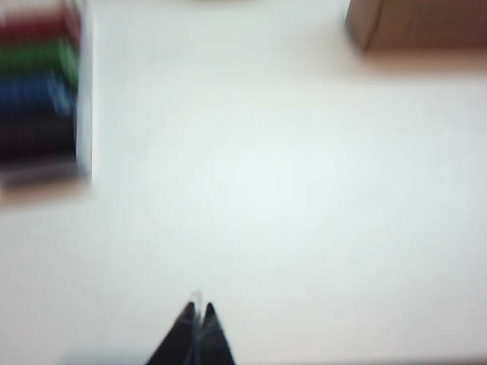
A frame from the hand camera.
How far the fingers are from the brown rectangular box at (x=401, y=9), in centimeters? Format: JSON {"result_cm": 29.5}
